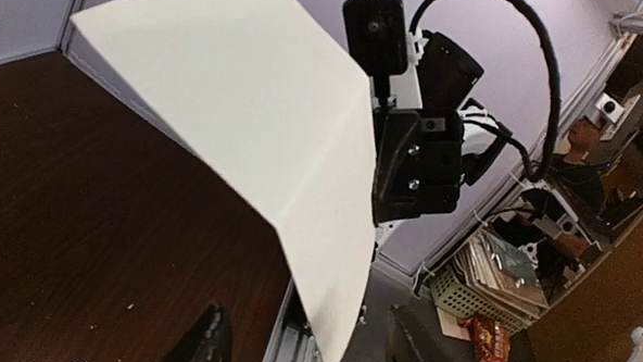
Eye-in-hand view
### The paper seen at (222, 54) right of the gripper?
nope

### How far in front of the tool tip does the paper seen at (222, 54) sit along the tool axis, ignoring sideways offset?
3.8 cm

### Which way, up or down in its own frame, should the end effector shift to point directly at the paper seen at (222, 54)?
up

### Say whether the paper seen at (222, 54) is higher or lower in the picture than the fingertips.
higher

